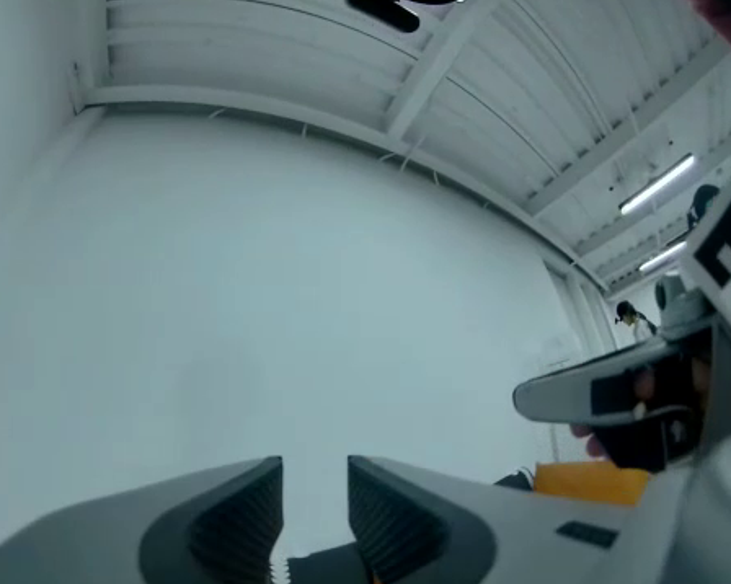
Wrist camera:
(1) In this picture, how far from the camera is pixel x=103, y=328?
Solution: Estimated at 19.1 inches.
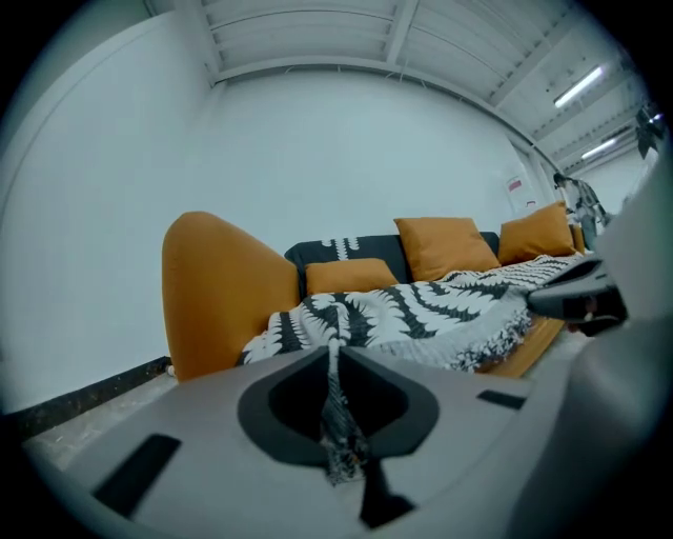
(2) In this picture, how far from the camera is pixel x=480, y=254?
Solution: Estimated at 24.2 inches.
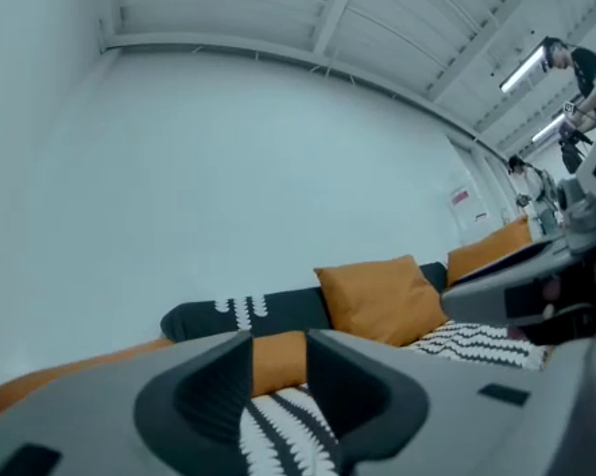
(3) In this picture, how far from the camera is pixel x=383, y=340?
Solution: Estimated at 23.3 inches.
